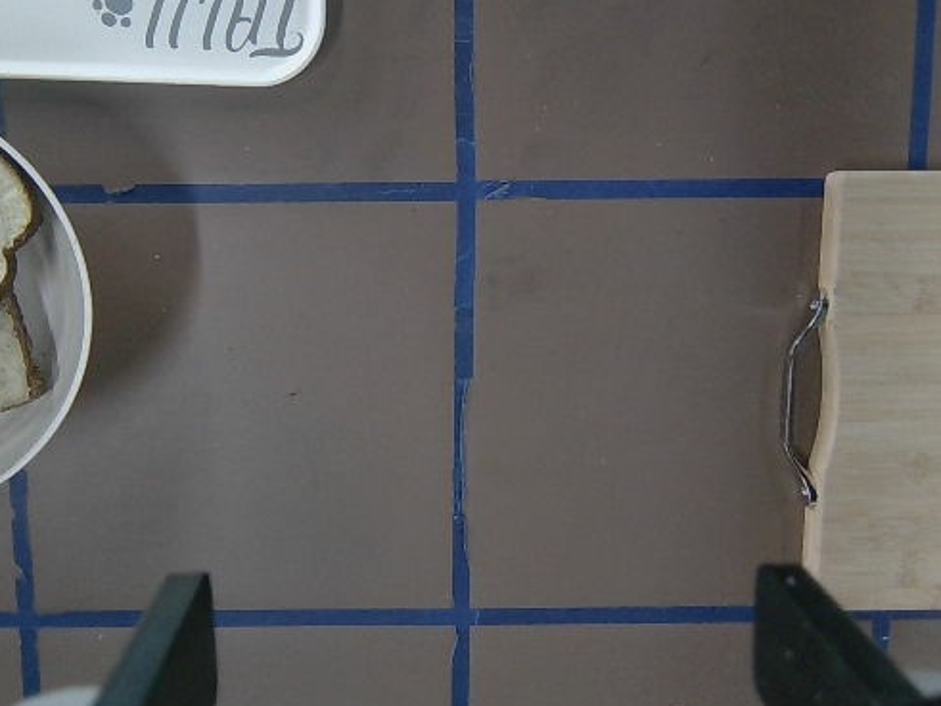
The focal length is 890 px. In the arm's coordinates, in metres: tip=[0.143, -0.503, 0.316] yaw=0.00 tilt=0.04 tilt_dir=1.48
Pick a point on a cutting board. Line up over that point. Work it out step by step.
Cutting board: at (928, 382)
Spot straight below the gripper: (434, 333)
Gap right in the image ≈ 0.258 m
Gap up in the image ≈ -0.029 m
Image right, in the arm's axes = (cos(yaw), sin(yaw)) = (cos(0.00), sin(0.00)) = (1.000, 0.000)
Image up, in the arm's axes = (-sin(yaw), cos(yaw)) = (0.000, 1.000)
Move = gap right × image right + gap up × image up = 0.258 × (1.000, 0.000) + (-0.029) × (0.000, 1.000) = (0.258, -0.029) m
Target = tip + move = (0.143, -0.503) + (0.258, -0.029) = (0.401, -0.532) m
Length of the move = √(0.258² + (-0.029)²) = 0.260 m
Lined up to begin with (within 0.02 m)? 0.260 ≥ 0.02, so no
